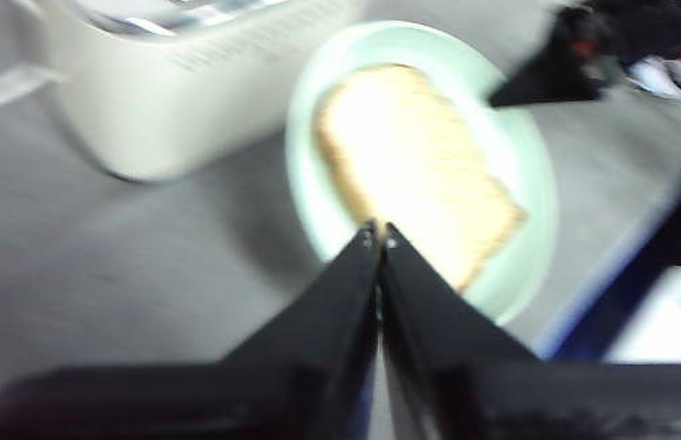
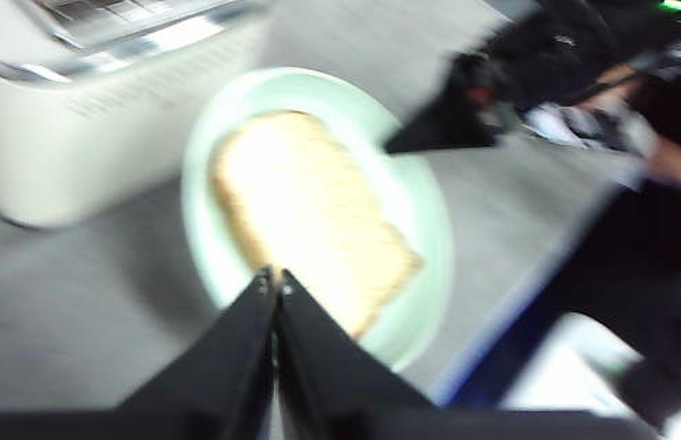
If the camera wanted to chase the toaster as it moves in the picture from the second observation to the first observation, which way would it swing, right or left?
Right.
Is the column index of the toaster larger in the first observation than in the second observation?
Yes.
